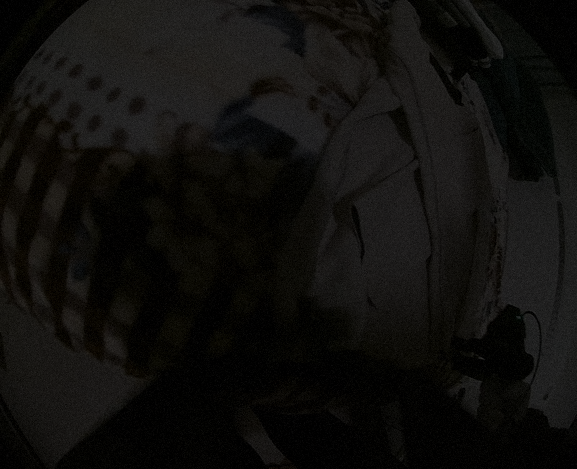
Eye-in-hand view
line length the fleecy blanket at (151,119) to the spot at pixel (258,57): 7 centimetres.
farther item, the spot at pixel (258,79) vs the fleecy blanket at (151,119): The spot at pixel (258,79).
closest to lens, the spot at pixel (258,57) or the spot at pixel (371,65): The spot at pixel (258,57).
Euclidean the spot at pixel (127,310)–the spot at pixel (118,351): 3 centimetres.
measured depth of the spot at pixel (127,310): 8 centimetres.
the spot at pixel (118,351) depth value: 8 centimetres.
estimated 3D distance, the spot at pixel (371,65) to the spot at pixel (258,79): 12 centimetres.
